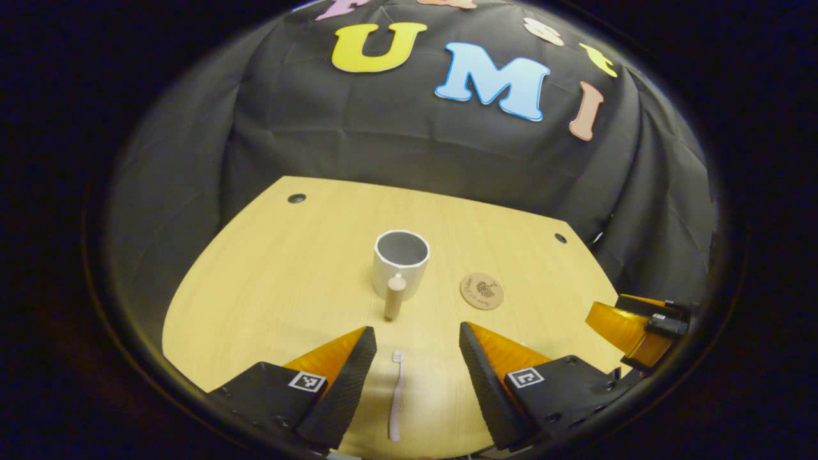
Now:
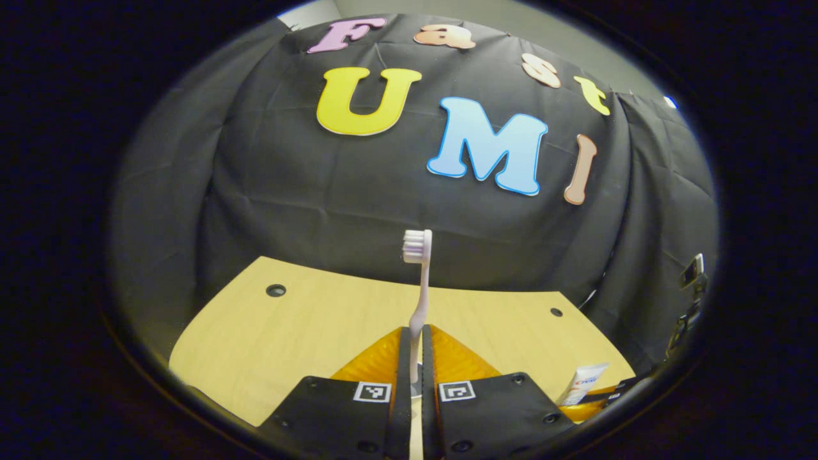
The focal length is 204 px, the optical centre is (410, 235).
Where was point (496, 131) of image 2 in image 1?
[499, 68]
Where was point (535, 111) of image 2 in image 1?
[537, 57]
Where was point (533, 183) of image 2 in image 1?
[536, 110]
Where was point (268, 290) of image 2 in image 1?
[290, 199]
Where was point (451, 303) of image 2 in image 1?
[458, 211]
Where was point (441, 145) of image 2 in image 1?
[447, 77]
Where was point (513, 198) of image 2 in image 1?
[517, 121]
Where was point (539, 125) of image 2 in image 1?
[541, 68]
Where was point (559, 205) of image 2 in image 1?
[565, 135]
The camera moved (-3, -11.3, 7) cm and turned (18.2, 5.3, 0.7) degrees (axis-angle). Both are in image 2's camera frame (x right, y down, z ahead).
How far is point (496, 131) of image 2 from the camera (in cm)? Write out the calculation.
In image 1: (499, 68)
Lens distortion: too large to triangulate
Depth ≈ 54.1 cm
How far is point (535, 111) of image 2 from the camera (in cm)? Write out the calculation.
In image 1: (537, 57)
Lens distortion: too large to triangulate
Depth ≈ 48.8 cm
